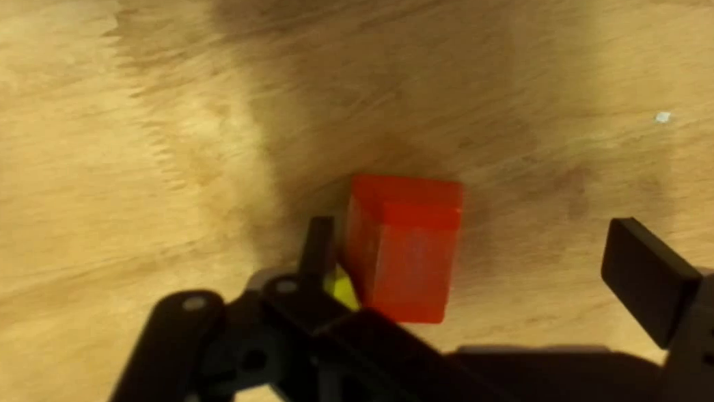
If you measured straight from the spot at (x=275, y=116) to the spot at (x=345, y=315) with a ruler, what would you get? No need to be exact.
9 centimetres
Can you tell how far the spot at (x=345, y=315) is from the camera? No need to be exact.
10 centimetres
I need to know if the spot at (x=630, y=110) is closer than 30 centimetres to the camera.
Yes
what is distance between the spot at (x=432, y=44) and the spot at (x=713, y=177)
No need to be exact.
12 centimetres
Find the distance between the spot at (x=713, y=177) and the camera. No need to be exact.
18 centimetres
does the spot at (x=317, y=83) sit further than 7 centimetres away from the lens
Yes
